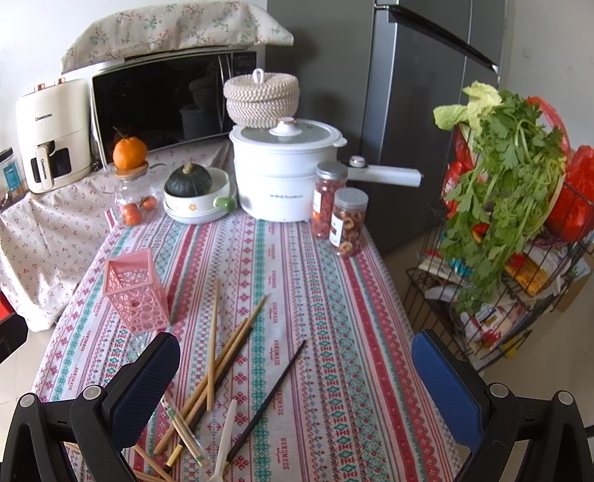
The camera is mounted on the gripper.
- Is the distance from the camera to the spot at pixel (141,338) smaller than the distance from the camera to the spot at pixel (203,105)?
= yes
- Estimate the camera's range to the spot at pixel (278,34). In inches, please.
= 22.3
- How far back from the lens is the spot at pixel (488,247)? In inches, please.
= 11.2
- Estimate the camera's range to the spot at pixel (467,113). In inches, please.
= 12.6
